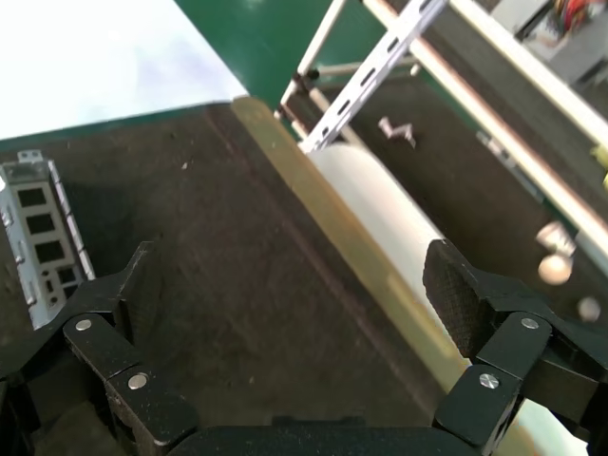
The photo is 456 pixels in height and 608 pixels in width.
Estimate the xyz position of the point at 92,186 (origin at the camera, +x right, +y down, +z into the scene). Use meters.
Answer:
(-0.145, -0.028, 0.271)

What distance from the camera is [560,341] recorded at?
10.8 centimetres

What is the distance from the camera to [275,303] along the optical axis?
0.910 ft

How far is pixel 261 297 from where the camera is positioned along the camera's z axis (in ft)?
0.903

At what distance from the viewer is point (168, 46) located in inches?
22.86

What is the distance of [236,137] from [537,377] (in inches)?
11.68

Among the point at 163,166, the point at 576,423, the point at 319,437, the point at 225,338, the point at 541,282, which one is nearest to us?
the point at 319,437

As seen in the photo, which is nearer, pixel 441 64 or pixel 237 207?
pixel 237 207

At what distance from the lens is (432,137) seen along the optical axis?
135.4cm

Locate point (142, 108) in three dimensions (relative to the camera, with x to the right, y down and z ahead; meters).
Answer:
(-0.202, -0.148, 0.498)

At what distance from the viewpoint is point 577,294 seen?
4.032ft

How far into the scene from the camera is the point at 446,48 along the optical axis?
0.843m

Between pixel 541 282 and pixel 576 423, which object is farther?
pixel 541 282

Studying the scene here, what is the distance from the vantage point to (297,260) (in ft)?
1.006

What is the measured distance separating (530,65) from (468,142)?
0.707 m

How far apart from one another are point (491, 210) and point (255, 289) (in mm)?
1191

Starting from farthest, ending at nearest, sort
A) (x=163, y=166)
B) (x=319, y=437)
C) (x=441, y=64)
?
(x=441, y=64), (x=163, y=166), (x=319, y=437)

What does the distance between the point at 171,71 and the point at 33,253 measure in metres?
0.409

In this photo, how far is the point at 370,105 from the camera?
4.163 feet

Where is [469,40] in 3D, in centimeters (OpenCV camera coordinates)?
(32.5, -37.1, 84.7)

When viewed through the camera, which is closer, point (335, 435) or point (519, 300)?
point (335, 435)

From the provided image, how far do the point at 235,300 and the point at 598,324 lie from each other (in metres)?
1.292

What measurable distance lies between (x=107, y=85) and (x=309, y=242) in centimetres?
35.4
